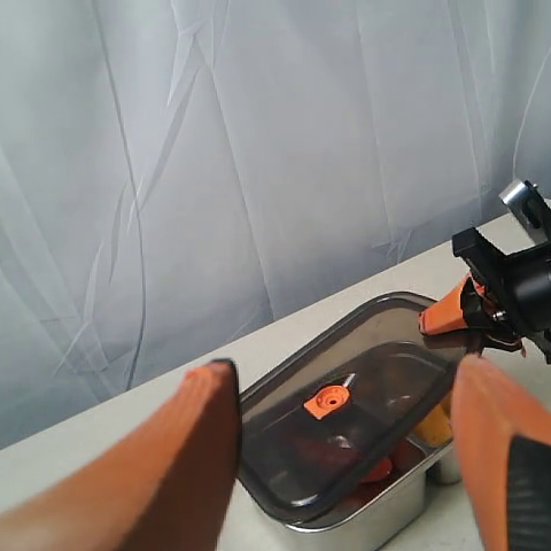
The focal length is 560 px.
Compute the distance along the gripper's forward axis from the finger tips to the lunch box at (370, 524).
Close to 214 mm.
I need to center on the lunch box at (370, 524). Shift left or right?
Easy: right.
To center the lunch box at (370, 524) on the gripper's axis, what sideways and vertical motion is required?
You'd move 19 mm right and 258 mm down.
